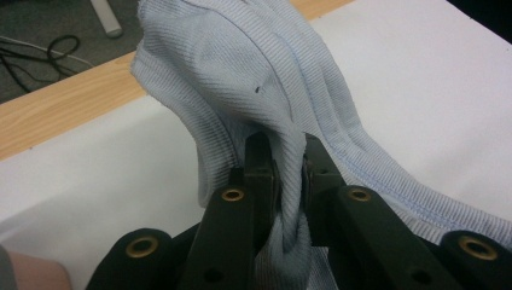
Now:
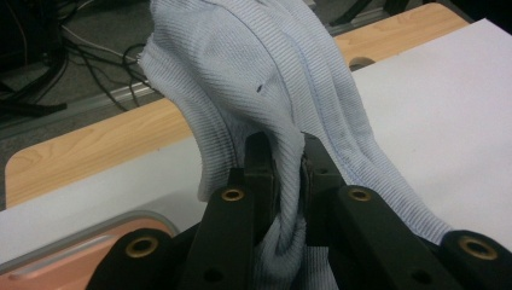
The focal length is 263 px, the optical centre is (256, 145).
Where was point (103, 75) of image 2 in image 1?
[25, 73]
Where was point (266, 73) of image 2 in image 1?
moved
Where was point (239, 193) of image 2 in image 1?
on the gripper
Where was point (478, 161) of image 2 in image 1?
[402, 124]
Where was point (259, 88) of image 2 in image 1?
moved
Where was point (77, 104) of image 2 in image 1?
out of view
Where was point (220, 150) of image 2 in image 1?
moved
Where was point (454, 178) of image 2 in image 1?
[378, 145]
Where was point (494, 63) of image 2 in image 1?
[415, 21]
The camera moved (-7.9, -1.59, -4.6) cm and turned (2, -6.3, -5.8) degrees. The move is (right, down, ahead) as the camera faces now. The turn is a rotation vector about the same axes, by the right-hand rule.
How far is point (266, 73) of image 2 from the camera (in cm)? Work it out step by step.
Match in image 1: it moved, so can't triangulate
Depth ~ 10.5 cm
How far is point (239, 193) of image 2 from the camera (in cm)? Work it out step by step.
Match in image 1: it moves with the camera, so can't triangulate
Depth ~ 7.4 cm
